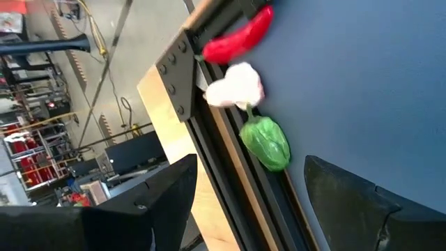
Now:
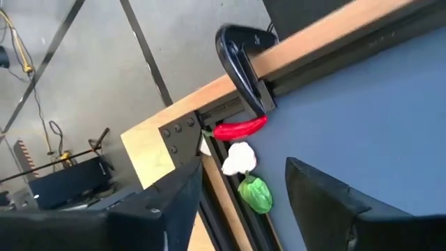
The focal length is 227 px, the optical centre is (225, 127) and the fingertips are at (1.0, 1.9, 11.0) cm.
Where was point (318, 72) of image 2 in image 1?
out of view
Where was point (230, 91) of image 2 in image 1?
out of view
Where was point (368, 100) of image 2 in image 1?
out of view
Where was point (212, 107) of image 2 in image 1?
[205, 20]
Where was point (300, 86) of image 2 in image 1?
out of view
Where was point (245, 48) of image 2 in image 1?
out of view
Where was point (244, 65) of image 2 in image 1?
out of view
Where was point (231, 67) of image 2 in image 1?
out of view
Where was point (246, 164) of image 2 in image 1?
[246, 92]
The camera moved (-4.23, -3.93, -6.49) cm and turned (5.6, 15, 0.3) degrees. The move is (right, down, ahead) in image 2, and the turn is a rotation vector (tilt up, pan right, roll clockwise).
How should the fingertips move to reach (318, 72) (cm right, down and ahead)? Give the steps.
In image 1: out of view, so can't triangulate
Depth by eye ≈ 16.1 cm
Right of the camera = (x - centre x) · depth / focal length = (318 - 225) · 16.1 / 227 = 6.6 cm
Down from the camera = (y - centre y) · depth / focal length = (72 - 127) · 16.1 / 227 = -3.9 cm
Offset = (right, down, depth) - fingertips = (6.6, -3.9, 16.1) - (1.0, 1.9, 11.0) = (5.6, -5.8, 5.1) cm
Would the fingertips close on that exact spot? no
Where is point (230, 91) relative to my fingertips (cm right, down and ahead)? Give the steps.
In image 1: out of view, so can't triangulate
Depth by eye ≈ 20.2 cm
Right of the camera = (x - centre x) · depth / focal length = (230 - 225) · 20.2 / 227 = 0.4 cm
Down from the camera = (y - centre y) · depth / focal length = (91 - 127) · 20.2 / 227 = -3.2 cm
Offset = (right, down, depth) - fingertips = (0.4, -3.2, 20.2) - (1.0, 1.9, 11.0) = (-0.6, -5.1, 9.2) cm
Would the fingertips close on that exact spot? no
